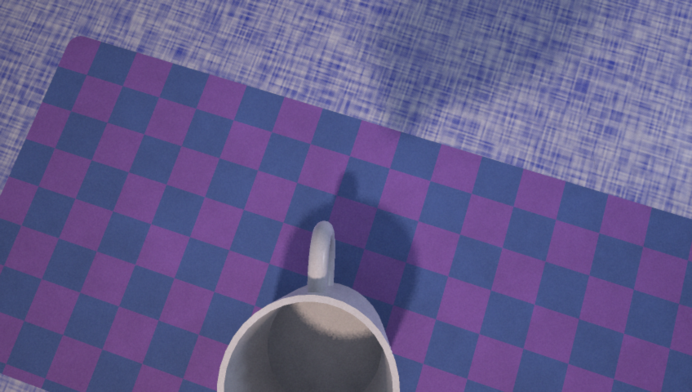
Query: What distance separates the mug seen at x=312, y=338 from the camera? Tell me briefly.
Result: About 26.1 centimetres from the camera.
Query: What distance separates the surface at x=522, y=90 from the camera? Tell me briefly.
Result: About 28.6 centimetres from the camera.
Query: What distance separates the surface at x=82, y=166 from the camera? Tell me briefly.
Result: About 28.7 centimetres from the camera.
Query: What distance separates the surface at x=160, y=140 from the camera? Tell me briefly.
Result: About 28.8 centimetres from the camera.
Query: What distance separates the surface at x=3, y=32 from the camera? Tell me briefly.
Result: About 30.5 centimetres from the camera.
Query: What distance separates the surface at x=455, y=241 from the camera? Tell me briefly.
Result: About 27.1 centimetres from the camera.
